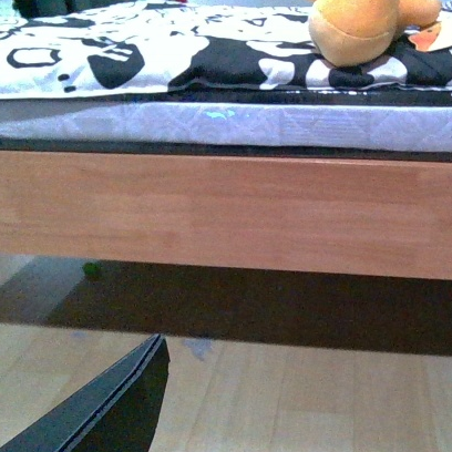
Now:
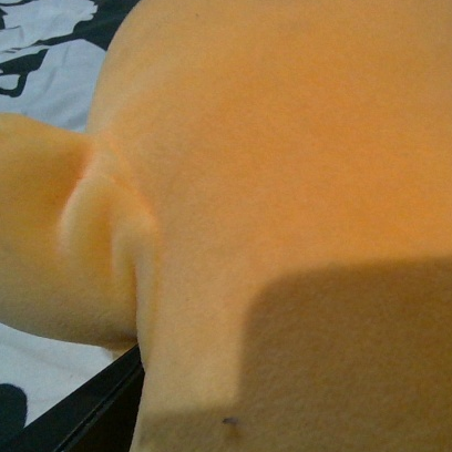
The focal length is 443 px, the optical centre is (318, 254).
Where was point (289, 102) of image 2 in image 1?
out of view
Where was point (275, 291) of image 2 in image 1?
out of view
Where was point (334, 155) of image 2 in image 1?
out of view
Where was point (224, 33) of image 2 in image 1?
out of view
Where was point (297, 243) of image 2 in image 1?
out of view
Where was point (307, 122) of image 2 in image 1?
out of view
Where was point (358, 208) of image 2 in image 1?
out of view
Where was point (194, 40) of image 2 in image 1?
out of view
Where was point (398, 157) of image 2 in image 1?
out of view
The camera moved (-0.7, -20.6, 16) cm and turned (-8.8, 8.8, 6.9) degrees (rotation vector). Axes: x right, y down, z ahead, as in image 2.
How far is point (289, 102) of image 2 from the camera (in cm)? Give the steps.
Same point in image 1: out of view, so can't triangulate
Depth ≈ 7.3 cm
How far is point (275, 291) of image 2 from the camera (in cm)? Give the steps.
Same point in image 1: out of view, so can't triangulate
Depth ≈ 6.3 cm
